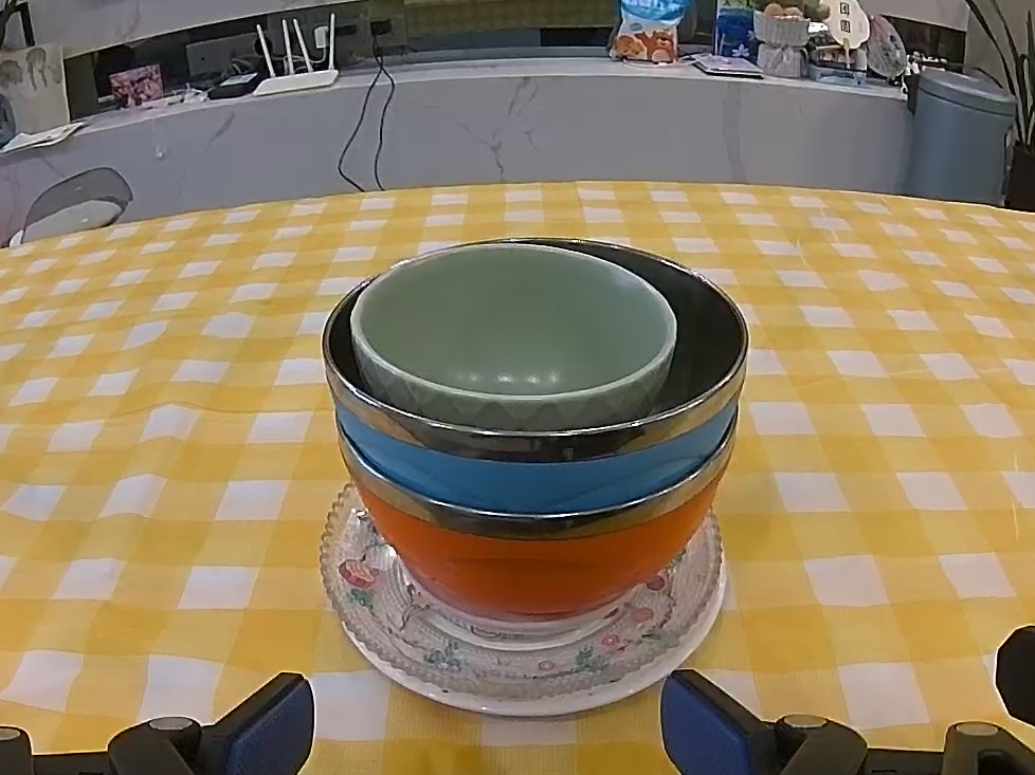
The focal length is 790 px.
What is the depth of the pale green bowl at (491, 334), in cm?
20.8
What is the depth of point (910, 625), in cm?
28.7
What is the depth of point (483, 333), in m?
0.220
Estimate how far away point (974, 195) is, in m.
1.386
